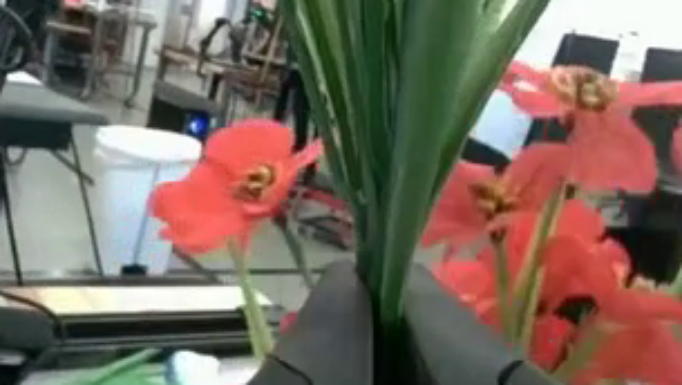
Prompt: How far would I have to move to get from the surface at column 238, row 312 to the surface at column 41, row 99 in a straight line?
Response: 0.502 m

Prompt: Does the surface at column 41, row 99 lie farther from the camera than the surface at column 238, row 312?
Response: yep

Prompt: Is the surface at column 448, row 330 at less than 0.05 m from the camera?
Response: nope

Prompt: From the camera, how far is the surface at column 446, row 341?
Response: 0.079 m

